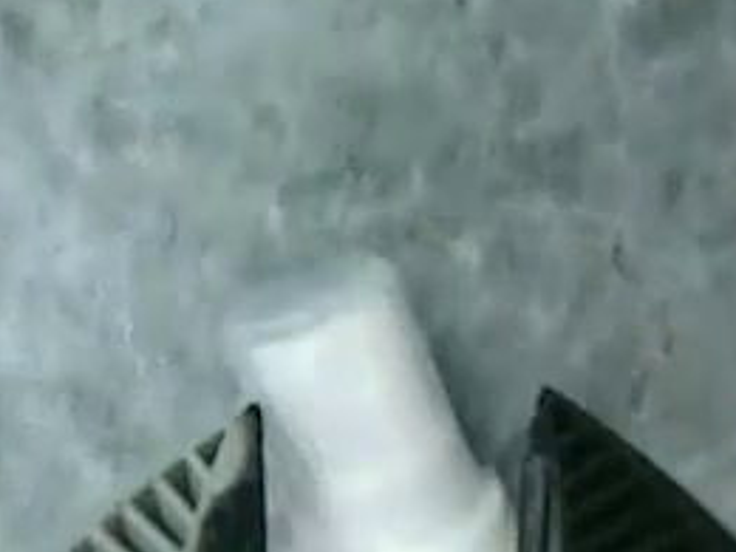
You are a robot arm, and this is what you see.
What's the camera depth reading for the spot at pixel column 123, row 100?
12.5 centimeters.
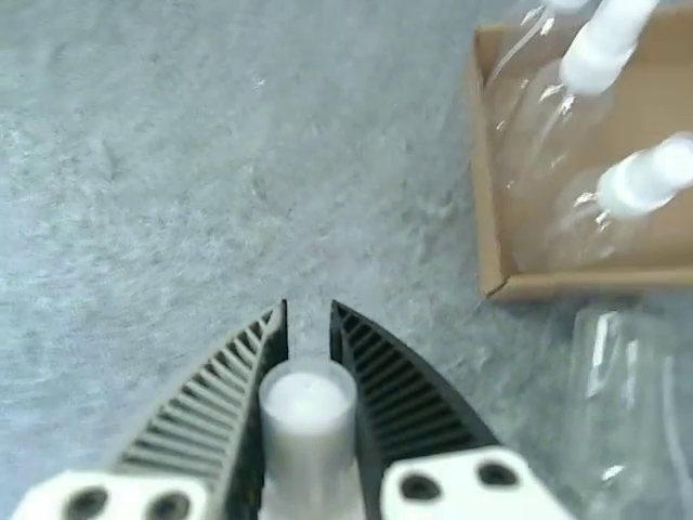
What's the camera depth reading for the spot at pixel column 522, row 200?
27.5 centimeters.
